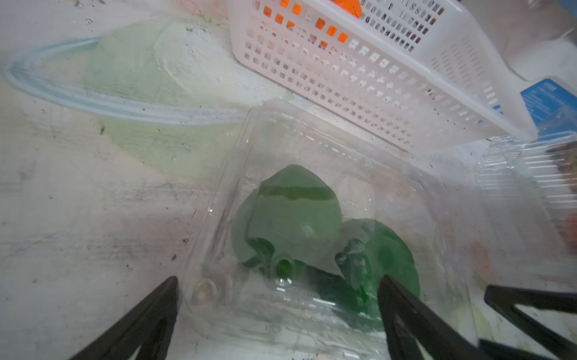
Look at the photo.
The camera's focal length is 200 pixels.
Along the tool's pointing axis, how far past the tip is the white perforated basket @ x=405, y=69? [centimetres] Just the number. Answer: 12.5
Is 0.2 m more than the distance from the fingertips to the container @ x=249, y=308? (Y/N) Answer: Y
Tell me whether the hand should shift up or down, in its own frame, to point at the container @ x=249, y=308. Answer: down
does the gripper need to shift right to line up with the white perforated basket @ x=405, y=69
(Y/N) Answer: Y
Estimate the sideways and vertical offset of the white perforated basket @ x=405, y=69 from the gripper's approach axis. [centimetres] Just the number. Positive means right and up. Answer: [10.3, 8.5]
